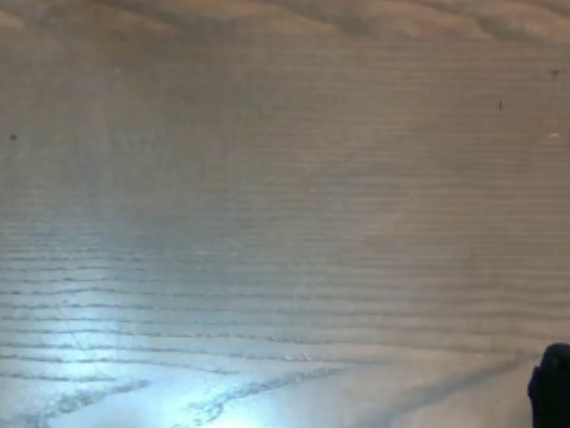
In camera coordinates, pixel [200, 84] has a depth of 30.5cm.
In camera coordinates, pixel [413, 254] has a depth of 34.4cm.
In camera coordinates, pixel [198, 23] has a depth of 30.1cm.
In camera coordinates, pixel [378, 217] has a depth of 33.6cm.
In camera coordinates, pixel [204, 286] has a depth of 32.0cm.
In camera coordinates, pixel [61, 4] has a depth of 28.4cm.
